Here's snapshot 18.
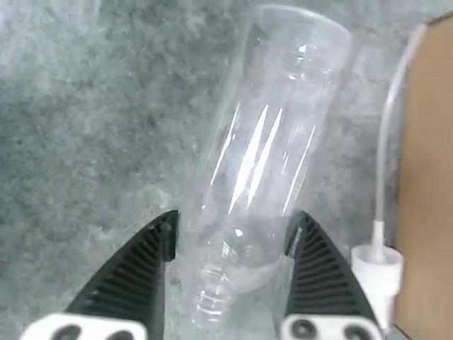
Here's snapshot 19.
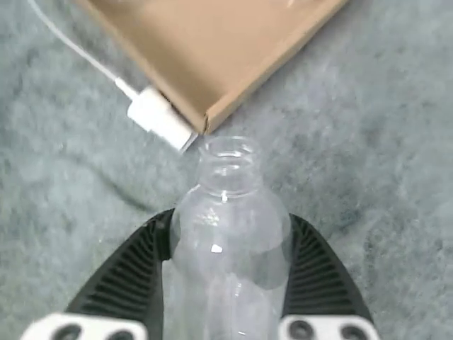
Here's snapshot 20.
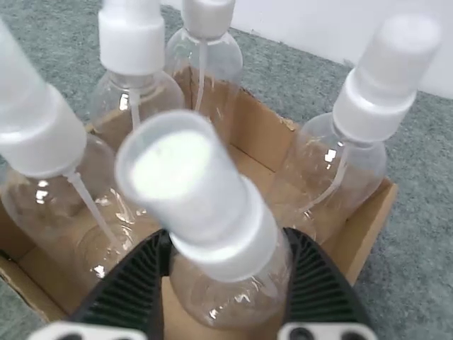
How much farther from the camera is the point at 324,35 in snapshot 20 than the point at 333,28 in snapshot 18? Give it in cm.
18.7
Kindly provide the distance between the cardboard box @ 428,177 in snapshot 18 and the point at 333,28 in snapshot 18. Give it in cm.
8.3
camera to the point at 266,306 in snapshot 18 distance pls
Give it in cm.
17.3
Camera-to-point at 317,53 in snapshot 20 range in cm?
36.4
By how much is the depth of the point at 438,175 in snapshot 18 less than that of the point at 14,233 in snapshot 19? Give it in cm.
6.5
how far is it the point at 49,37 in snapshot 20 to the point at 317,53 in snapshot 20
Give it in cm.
29.1
